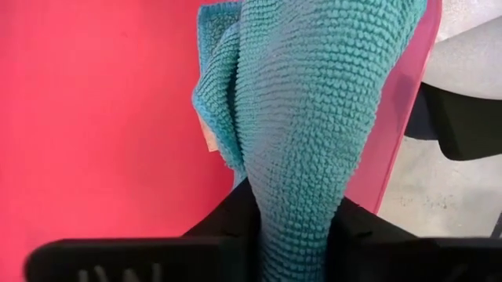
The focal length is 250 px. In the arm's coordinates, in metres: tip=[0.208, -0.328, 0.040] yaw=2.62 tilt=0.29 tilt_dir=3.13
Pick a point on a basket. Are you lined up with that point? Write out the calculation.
Basket: at (93, 117)
Going straight down, the gripper lands at: (252, 161)
Offset right in the image ≈ -0.082 m
Offset up in the image ≈ 0.028 m
Image right, in the arm's axes = (cos(yaw), sin(yaw)) = (cos(2.62), sin(2.62)) = (-0.867, 0.498)
Image up, in the arm's axes = (-sin(yaw), cos(yaw)) = (-0.498, -0.867)
Move = offset right × image right + offset up × image up = -0.082 × (-0.867, 0.498) + 0.028 × (-0.498, -0.867) = (0.057, -0.065) m
Target = tip + move = (0.208, -0.328) + (0.057, -0.065) = (0.265, -0.393) m
Distance to move = √(0.057² + (-0.065)²) = 0.086 m
Lined up (within 0.02 m)? 0.086 ≥ 0.02, so no
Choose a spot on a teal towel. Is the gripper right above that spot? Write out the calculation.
Teal towel: at (302, 110)
Going straight down, the gripper lands at: (252, 161)
Offset right in the image ≈ -0.006 m, ignoring height (the point only appears right of the landing spot because of the viewpoint)
Offset up in the image ≈ 0.036 m
Image right, in the arm's axes = (cos(yaw), sin(yaw)) = (cos(2.62), sin(2.62)) = (-0.867, 0.498)
Image up, in the arm's axes = (-sin(yaw), cos(yaw)) = (-0.498, -0.867)
Move = offset right × image right + offset up × image up = -0.006 × (-0.867, 0.498) + 0.036 × (-0.498, -0.867) = (-0.013, -0.034) m
Target = tip + move = (0.208, -0.328) + (-0.013, -0.034) = (0.195, -0.362) m
Distance to move = √((-0.013)² + (-0.034)²) = 0.036 m
Lined up (within 0.02 m)? 0.036 ≥ 0.02, so no
